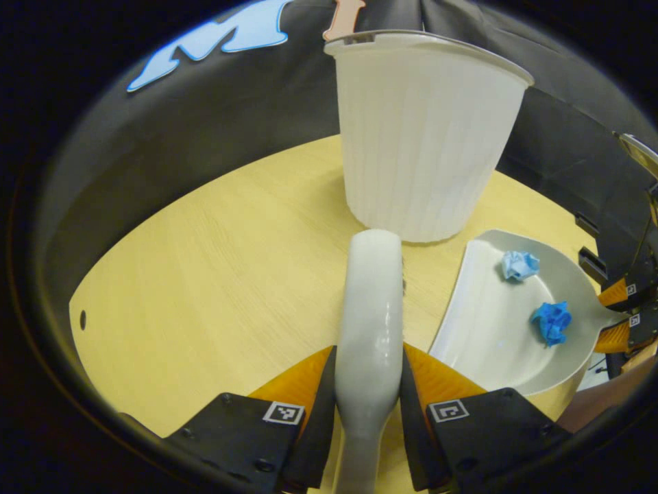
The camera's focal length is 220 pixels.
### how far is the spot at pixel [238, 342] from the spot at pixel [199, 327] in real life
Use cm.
around 7.1 cm

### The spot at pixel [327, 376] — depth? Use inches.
around 4.1 in

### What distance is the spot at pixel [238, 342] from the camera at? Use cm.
around 23.1 cm

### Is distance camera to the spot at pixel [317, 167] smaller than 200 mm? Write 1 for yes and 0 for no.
0

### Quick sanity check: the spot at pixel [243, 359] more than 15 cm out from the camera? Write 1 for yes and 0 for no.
1

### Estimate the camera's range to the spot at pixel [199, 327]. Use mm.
around 244 mm

